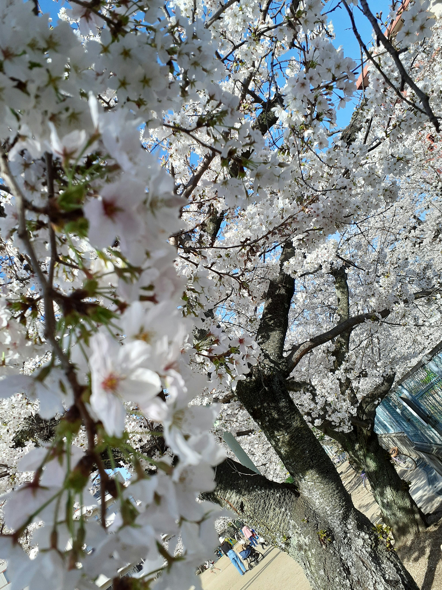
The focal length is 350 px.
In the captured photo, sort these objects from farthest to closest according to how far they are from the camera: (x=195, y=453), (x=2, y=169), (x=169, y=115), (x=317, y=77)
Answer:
1. (x=169, y=115)
2. (x=317, y=77)
3. (x=2, y=169)
4. (x=195, y=453)

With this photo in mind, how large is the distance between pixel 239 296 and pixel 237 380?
1320mm

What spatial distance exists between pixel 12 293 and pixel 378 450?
641cm

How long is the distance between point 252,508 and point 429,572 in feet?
10.5

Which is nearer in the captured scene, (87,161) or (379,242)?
(87,161)

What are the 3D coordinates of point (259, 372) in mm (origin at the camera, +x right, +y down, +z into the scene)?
(408, 826, 3750)

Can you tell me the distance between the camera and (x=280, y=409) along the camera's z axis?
3.59m

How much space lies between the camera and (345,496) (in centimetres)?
328

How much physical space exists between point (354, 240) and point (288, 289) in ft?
20.4

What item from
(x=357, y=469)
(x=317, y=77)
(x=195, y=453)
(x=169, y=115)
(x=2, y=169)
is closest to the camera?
(x=195, y=453)

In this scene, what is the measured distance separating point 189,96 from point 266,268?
3541mm

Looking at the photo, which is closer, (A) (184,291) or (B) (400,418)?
(A) (184,291)

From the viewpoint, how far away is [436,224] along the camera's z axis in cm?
1091

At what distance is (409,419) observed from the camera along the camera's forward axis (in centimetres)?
708

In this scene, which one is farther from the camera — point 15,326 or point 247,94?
point 247,94

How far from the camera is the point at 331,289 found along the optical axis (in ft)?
34.2

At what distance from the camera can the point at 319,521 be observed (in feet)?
10.5

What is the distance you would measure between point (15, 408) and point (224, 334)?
9.28ft

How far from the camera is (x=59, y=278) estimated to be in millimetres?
1605

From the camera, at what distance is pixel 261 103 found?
10.6ft

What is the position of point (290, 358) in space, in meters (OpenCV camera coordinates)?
(0.80, 0.73, 4.04)

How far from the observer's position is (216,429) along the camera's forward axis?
589 centimetres

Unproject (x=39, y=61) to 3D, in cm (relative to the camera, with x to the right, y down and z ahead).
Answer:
(-42, -53, 81)
